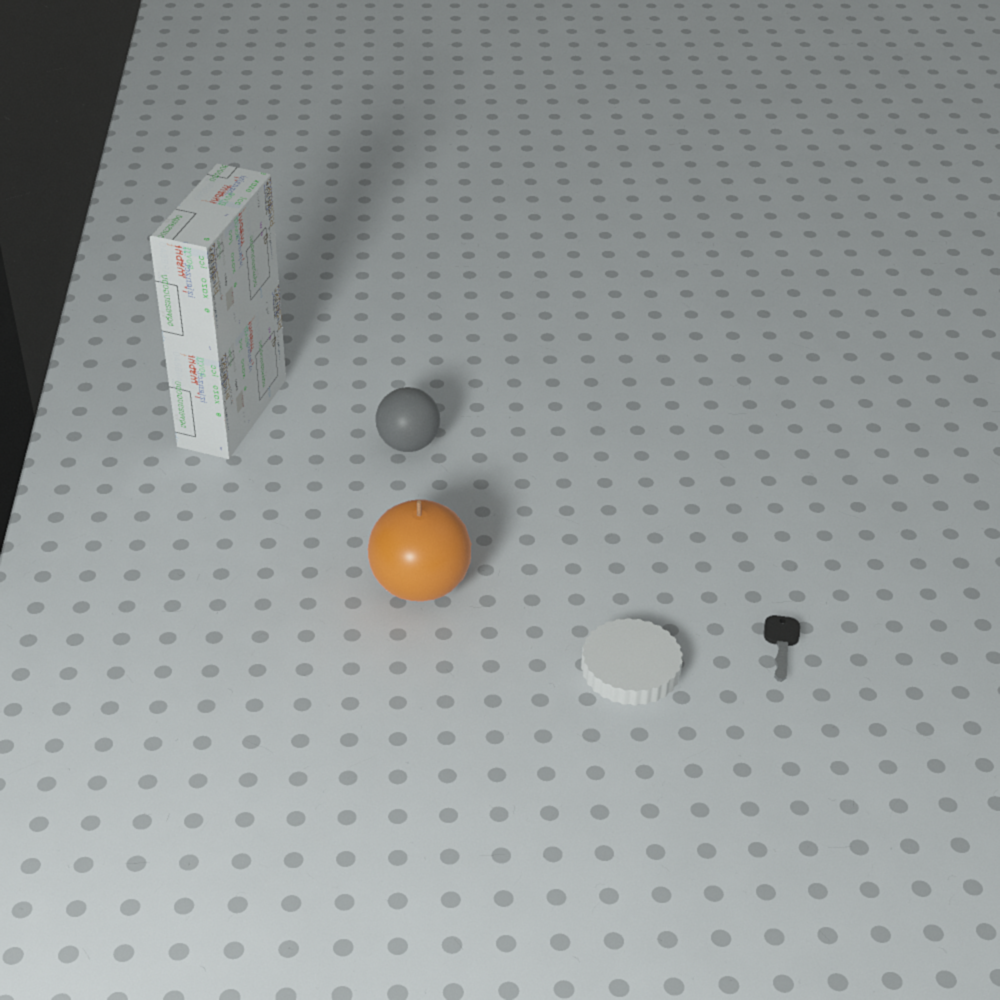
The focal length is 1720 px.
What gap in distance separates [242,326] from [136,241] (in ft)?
0.875

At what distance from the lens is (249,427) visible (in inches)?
45.52

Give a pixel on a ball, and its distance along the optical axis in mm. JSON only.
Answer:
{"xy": [407, 419], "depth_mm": 1116}

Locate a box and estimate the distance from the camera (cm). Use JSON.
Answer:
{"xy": [220, 308], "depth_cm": 106.6}

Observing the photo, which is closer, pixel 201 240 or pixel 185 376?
pixel 201 240

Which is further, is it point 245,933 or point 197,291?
point 197,291

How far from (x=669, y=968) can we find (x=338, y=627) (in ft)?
0.961

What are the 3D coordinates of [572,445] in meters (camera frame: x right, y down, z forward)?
(0.049, -0.036, 1.155)

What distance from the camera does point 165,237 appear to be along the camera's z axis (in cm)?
103.5

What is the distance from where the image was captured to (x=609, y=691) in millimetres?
980

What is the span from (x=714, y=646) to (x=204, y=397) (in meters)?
0.362

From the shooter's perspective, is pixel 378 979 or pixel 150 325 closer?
pixel 378 979

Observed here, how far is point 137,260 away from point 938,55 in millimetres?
772

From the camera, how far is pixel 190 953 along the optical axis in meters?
0.851

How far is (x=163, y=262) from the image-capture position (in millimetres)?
1045

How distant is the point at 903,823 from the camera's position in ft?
3.023

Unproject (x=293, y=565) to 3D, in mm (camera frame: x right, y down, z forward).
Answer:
(-127, 40, 1061)

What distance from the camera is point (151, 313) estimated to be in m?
1.258

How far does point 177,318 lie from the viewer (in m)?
1.071
